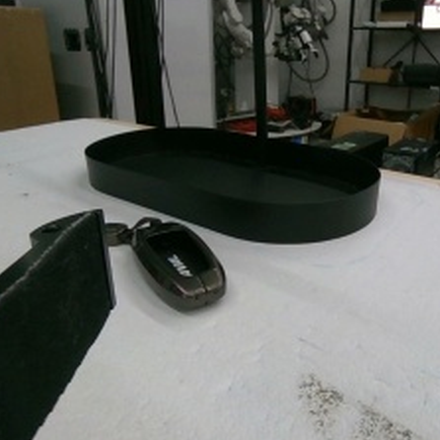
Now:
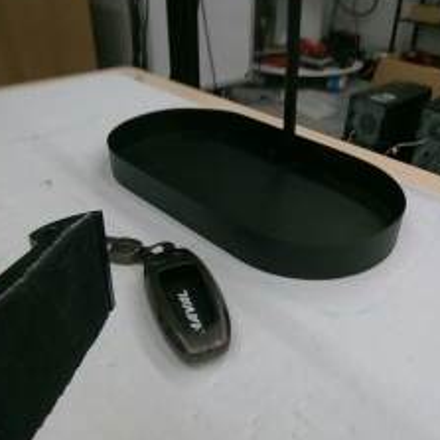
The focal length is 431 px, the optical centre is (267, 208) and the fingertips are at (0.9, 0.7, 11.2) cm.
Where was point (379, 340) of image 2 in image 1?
[374, 280]
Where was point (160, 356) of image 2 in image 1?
[154, 308]
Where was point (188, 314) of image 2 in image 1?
[180, 270]
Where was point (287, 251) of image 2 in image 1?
[274, 219]
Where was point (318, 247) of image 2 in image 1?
[305, 206]
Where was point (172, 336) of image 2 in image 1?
[165, 283]
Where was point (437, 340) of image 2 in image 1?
[429, 276]
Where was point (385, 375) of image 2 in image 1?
[384, 304]
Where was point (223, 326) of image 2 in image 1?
[218, 273]
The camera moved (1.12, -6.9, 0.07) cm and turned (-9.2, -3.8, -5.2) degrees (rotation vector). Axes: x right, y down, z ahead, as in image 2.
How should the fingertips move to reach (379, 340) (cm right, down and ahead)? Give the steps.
Match in image 1: (374, 280)
Lens distortion: small
Without the rotation = (374, 280) rotated by (9.2, 3.8, 5.2) degrees = (399, 222)
Parallax in y = 222 - 340 = -118 px
Pixels from centre = 222 - 208 = 14 px
Depth = (focal length × move down - pixels from centre × move ahead) / parallax = (431 × (-6.9) - 14 × 0.07) / (-118) = (-2973.9 - 0.98) / (-118) = -2974.88 / (-118) = 25.2 cm
Right of the camera = (x - centre x) × depth / focal length = (379 - 267) × 25.2 / 431 = 6.5 cm
Down from the camera = (y - centre y) × depth / focal length = (340 - 208) × 25.2 / 431 = 7.7 cm
From the fingertips = (right, down, depth) - fingertips = (6.5, 7.7, 25.2) - (0.9, 0.7, 11.2) = (5.6, 7.0, 14.0) cm
Between the fingers? no
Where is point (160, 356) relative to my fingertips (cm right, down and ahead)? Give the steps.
Match in image 1: (154, 308)
Lens distortion: small
Without the rotation = (154, 308) rotated by (9.2, 3.8, 5.2) degrees = (181, 227)
Parallax in y = 227 - 356 = -129 px
Pixels from centre = 227 - 208 = 19 px
Depth = (focal length × move down - pixels from centre × move ahead) / parallax = (431 × (-6.9) - 19 × 0.07) / (-129) = (-2973.9 - 1.33) / (-129) = -2975.23 / (-129) = 23.1 cm
Right of the camera = (x - centre x) × depth / focal length = (160 - 267) × 23.1 / 431 = -5.7 cm
Down from the camera = (y - centre y) × depth / focal length = (356 - 208) × 23.1 / 431 = 7.9 cm
From the fingertips = (right, down, depth) - fingertips = (-5.7, 7.9, 23.1) - (0.9, 0.7, 11.2) = (-6.6, 7.2, 11.9) cm
Between the fingers? no
